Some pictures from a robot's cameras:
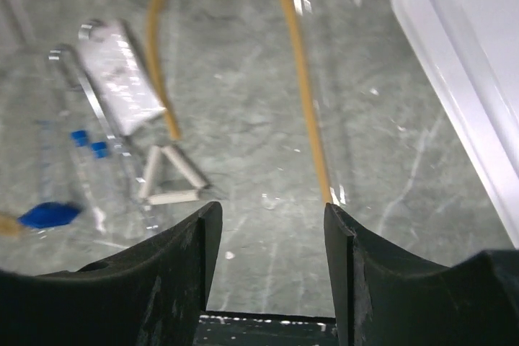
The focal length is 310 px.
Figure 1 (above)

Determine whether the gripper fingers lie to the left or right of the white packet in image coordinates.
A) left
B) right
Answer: B
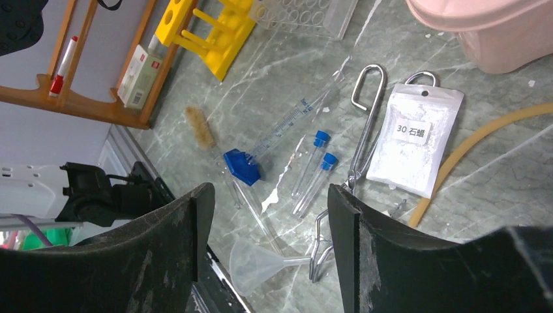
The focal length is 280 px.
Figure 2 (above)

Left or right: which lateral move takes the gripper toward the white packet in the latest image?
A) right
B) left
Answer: A
